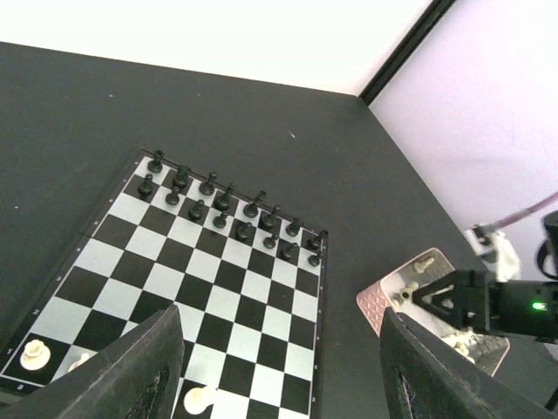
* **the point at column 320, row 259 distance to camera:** 451 mm
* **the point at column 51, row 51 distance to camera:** 465 mm
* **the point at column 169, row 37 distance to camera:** 549 mm
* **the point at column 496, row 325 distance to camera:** 357 mm
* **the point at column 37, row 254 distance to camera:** 310 mm
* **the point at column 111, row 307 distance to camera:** 299 mm
